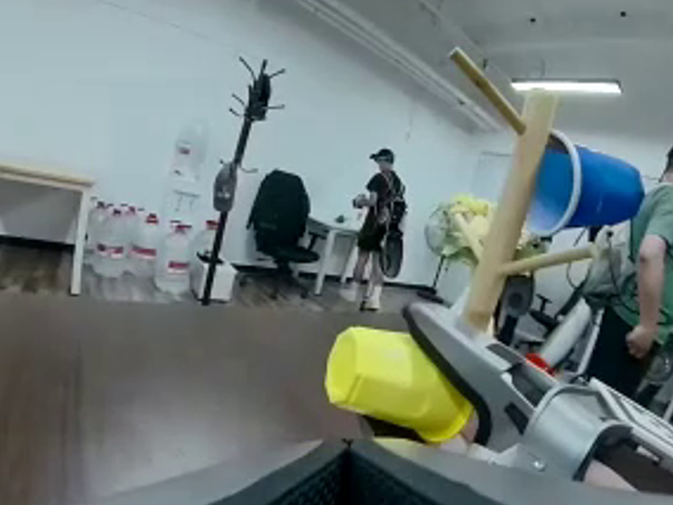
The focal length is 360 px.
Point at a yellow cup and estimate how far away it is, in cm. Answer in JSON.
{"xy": [380, 375], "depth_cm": 19.8}
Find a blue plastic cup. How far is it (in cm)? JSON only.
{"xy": [581, 190], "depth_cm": 19.3}
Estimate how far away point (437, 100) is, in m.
4.43
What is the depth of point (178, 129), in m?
2.79
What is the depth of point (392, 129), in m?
4.12
